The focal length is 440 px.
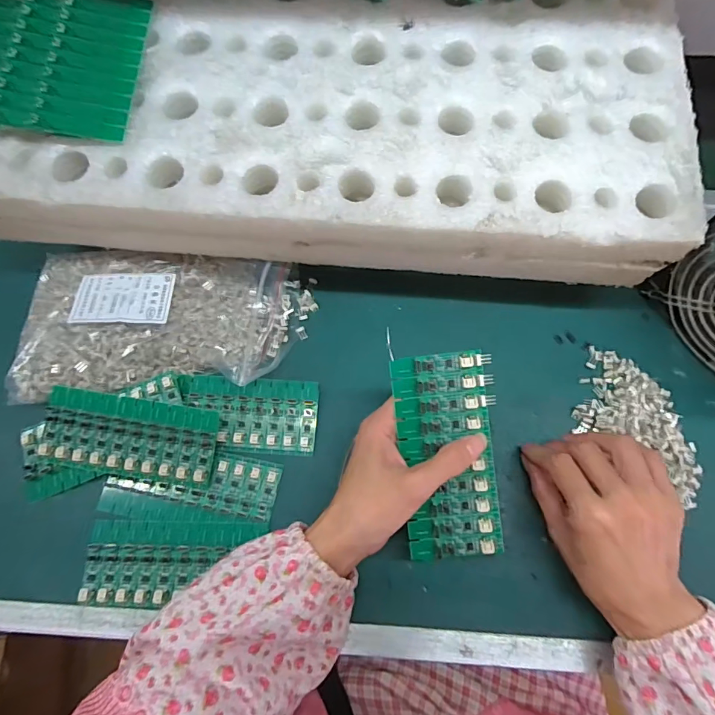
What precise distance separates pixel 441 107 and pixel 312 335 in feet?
0.700

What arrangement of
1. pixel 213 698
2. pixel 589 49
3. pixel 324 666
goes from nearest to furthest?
pixel 213 698, pixel 324 666, pixel 589 49

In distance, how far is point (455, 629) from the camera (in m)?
0.317

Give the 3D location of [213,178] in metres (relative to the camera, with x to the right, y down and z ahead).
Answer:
(-0.104, -0.129, 0.315)

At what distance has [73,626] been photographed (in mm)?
325

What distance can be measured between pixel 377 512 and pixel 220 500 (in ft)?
0.485

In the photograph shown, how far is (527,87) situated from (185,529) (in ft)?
1.424

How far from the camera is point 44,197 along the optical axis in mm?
318

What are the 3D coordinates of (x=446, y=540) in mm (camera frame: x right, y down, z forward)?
(61, 125, 299)

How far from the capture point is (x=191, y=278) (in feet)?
1.298

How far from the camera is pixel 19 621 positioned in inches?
12.82

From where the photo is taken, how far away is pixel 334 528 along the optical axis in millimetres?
281

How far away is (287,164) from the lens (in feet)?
1.049

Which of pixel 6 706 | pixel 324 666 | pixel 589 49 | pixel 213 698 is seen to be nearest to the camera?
pixel 213 698

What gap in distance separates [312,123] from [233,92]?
0.225ft

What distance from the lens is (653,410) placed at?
357 millimetres

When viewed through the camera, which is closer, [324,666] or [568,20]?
[324,666]

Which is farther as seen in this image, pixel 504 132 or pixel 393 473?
pixel 504 132

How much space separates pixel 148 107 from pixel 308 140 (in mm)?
126

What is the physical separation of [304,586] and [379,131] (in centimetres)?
31.9

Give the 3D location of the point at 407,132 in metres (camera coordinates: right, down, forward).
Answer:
(0.037, -0.167, 0.323)

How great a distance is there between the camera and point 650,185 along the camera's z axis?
0.308 m

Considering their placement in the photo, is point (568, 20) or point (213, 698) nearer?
point (213, 698)
